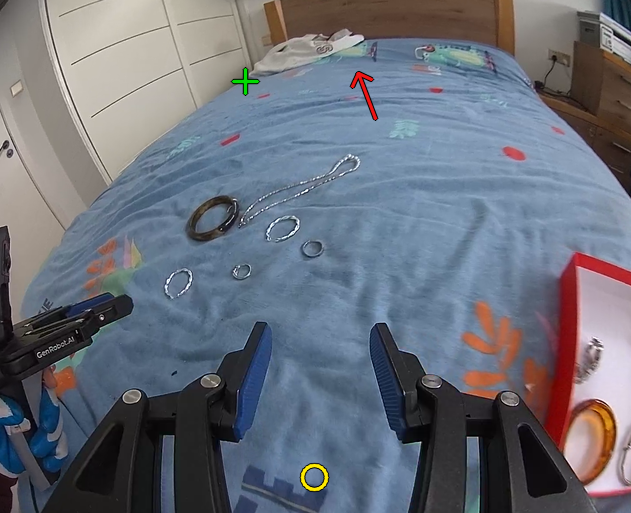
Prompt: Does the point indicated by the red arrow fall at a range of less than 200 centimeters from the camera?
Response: yes

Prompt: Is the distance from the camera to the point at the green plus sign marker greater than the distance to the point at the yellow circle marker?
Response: yes

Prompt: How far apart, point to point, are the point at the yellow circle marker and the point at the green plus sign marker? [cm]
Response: 148.3 centimeters

